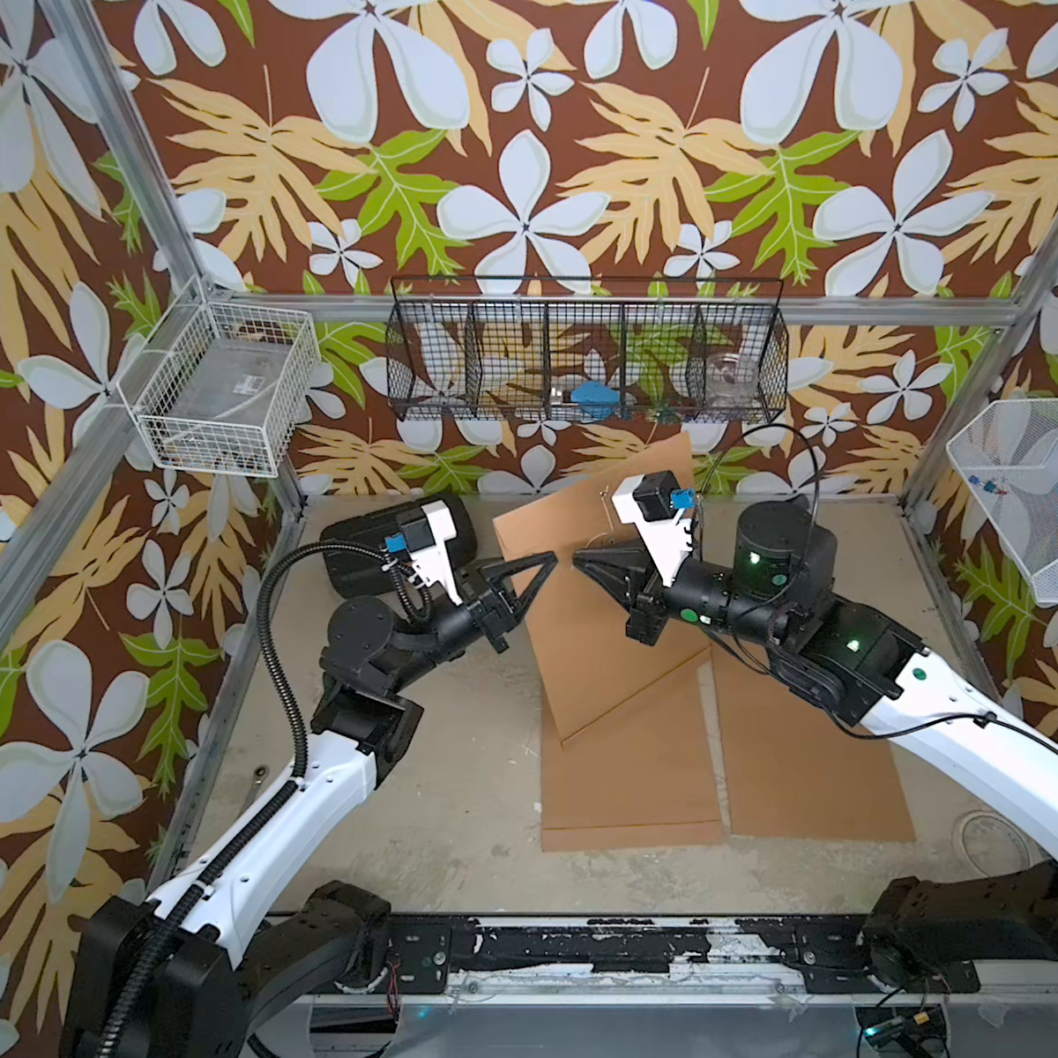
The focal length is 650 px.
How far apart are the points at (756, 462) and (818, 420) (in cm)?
12.7
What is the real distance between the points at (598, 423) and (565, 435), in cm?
6.7
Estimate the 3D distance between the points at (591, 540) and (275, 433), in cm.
44.9
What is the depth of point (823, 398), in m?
1.105
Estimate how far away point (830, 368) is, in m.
1.054
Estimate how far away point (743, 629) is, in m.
0.531
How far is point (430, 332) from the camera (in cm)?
96.3
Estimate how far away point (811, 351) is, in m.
1.028
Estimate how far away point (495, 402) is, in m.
1.108
